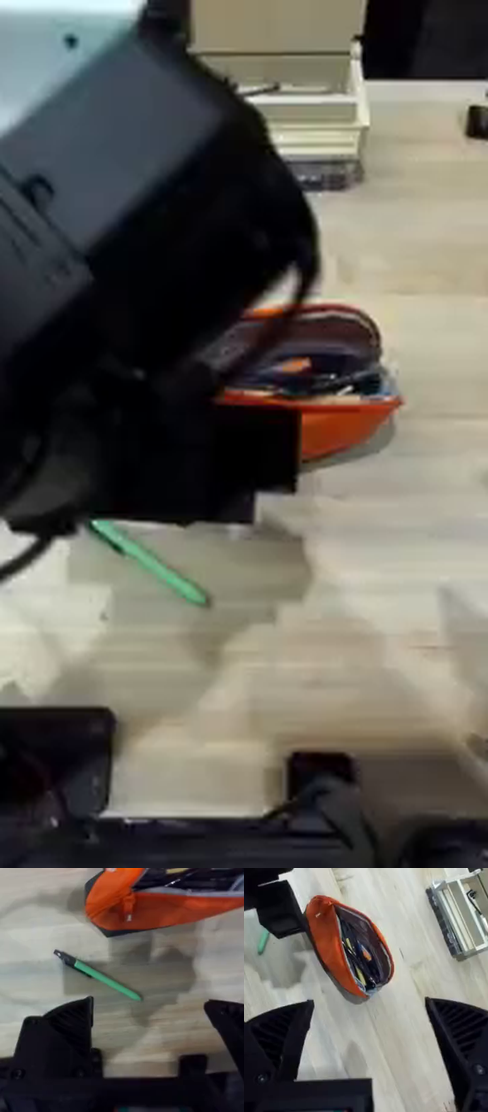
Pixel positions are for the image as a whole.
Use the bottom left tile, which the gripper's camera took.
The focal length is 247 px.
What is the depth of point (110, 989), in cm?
37.3
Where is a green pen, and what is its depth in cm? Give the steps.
Pixel: (97, 977)
Edges: (53, 952), (141, 998)
Size in pixels = sqrt((141 - 53)^2 + (998 - 952)^2) = 99 px
Real size ≈ 14.7 cm
Depth = focal length * real size / size in pixels = 247 * 14.7 / 99 = 36.7 cm
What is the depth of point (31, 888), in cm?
33.3
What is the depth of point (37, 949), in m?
0.35
